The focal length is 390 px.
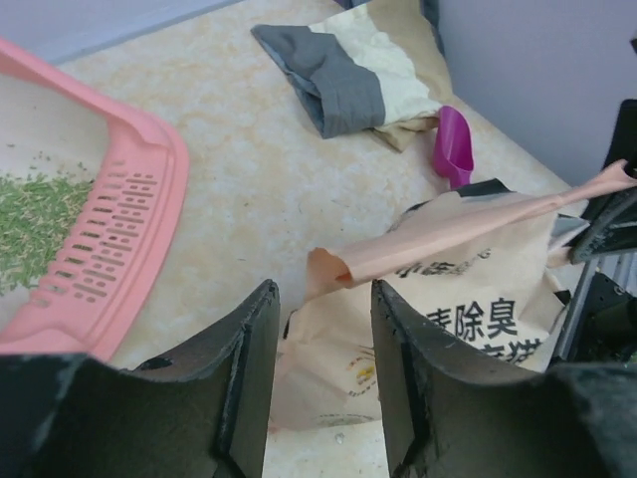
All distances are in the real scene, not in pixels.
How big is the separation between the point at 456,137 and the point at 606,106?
28.3 centimetres

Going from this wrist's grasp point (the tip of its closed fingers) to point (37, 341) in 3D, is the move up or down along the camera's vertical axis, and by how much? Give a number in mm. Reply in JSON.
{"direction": "down", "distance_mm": 46}

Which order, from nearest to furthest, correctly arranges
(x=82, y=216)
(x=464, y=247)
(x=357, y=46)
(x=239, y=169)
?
1. (x=464, y=247)
2. (x=82, y=216)
3. (x=239, y=169)
4. (x=357, y=46)

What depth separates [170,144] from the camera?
35.9 cm

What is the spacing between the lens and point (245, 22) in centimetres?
62.8

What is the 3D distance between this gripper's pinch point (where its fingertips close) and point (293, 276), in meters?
0.289

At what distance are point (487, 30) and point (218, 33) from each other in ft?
1.504

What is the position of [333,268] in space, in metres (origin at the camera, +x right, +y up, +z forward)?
(0.005, -0.013, 0.175)

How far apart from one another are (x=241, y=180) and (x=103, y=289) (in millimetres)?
231

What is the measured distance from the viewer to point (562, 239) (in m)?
0.274

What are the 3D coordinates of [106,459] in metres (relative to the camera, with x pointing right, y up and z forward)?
(-0.025, -0.025, 0.044)

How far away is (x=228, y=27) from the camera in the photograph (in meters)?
0.610

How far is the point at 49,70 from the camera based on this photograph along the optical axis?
326 mm

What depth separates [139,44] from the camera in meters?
0.536

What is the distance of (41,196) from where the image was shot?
0.385 metres

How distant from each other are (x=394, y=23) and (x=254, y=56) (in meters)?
0.256

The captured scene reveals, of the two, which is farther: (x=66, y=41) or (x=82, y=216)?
(x=66, y=41)

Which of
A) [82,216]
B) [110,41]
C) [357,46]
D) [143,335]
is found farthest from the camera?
[357,46]

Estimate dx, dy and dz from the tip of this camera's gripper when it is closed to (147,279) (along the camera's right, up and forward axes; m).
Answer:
(-0.139, -0.012, 0.155)

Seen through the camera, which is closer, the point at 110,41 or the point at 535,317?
the point at 535,317

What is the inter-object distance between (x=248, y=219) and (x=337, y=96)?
21.4cm

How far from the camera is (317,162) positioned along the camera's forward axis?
528 millimetres

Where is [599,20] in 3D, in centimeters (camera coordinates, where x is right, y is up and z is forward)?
(41.5, 33.0, 57.9)

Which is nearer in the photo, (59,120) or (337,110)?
(59,120)

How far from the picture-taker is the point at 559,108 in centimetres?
67.9

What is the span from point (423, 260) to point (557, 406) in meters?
0.152

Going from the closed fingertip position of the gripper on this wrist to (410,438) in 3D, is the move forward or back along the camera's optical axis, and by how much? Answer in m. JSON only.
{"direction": "back", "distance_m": 0.058}
